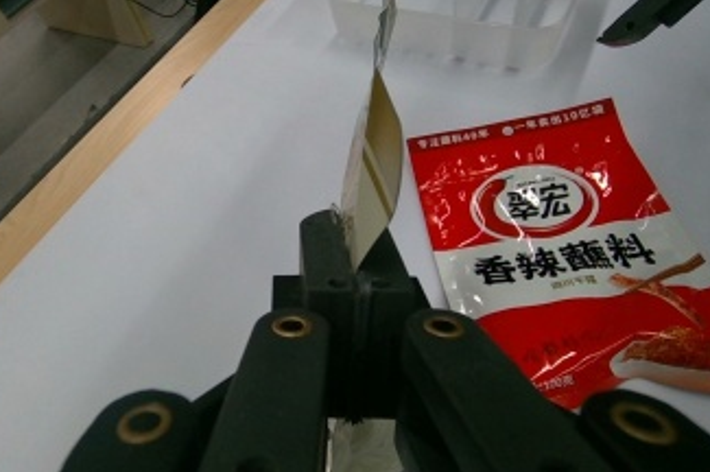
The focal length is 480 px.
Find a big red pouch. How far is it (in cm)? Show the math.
Position in the image: (575, 269)
Edge pixels: (446, 293), (691, 245)
Apparent span = √((691 − 446)² + (293 − 245)²) = 250 px
Actual span ≈ 15.4 cm
Distance from the camera = focal length × actual span ÷ apparent span = 480 × 15.4 ÷ 250 = 29.6 cm
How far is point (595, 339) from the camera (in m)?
0.26
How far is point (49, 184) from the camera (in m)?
0.50
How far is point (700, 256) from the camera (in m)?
0.29
